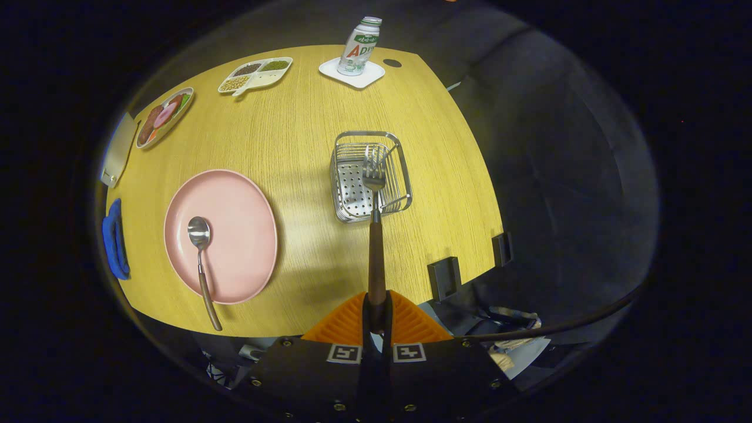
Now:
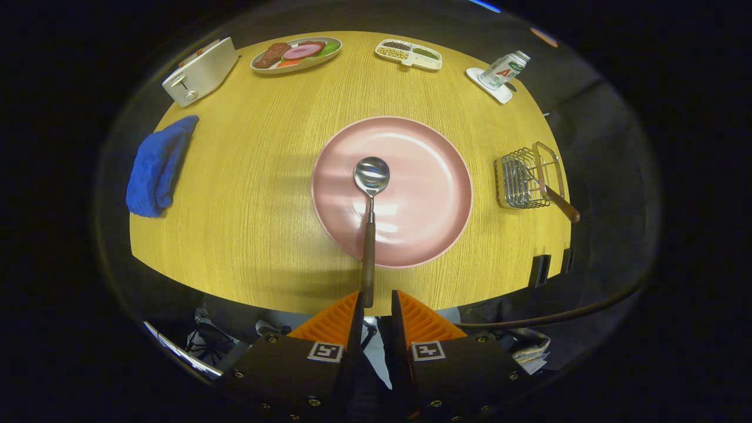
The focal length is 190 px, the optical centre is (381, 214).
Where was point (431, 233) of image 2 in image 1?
[255, 271]
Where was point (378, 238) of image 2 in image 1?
[219, 281]
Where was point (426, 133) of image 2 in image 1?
[226, 176]
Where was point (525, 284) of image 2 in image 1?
[428, 297]
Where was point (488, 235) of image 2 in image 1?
[330, 260]
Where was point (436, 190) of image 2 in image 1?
[249, 228]
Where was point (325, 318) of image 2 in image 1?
on the gripper
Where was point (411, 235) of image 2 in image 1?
[240, 276]
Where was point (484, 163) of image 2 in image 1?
[313, 176]
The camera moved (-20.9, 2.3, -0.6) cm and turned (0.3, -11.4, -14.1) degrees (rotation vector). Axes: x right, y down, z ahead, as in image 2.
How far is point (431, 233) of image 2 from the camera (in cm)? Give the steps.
Same point in image 1: (255, 271)
Lens distortion: too large to triangulate
Depth ≈ 24.0 cm
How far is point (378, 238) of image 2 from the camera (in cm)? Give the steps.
Same point in image 1: (219, 281)
Lens distortion: too large to triangulate
Depth ≈ 22.6 cm
